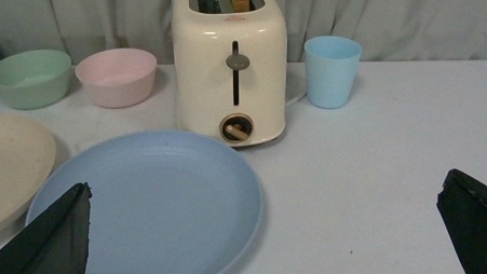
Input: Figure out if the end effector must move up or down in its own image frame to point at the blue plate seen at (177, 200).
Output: down
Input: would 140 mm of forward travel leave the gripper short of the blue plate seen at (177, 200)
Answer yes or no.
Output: yes
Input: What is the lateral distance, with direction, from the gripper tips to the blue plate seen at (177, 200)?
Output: left by 47 mm
